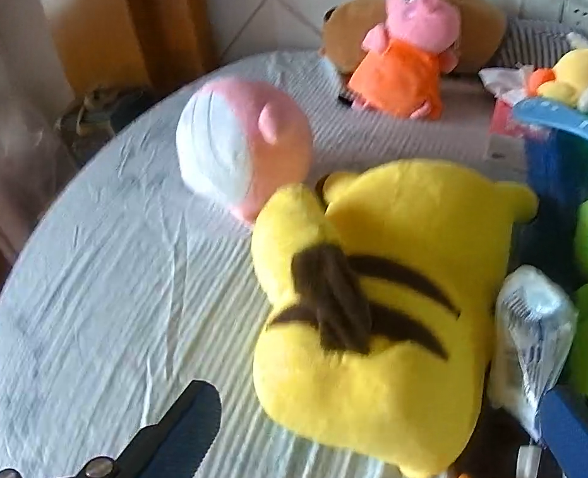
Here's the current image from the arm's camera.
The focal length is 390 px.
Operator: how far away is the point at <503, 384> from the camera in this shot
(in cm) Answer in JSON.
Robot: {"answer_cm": 19.1}
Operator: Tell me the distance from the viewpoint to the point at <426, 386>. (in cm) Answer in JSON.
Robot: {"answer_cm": 16.9}
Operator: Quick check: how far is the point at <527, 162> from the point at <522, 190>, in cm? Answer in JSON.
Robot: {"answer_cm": 9.2}
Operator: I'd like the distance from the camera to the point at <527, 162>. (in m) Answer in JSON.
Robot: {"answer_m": 0.346}
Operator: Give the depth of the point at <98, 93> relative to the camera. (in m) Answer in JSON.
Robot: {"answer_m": 0.816}
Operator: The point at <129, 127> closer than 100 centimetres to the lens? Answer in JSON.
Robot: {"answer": true}
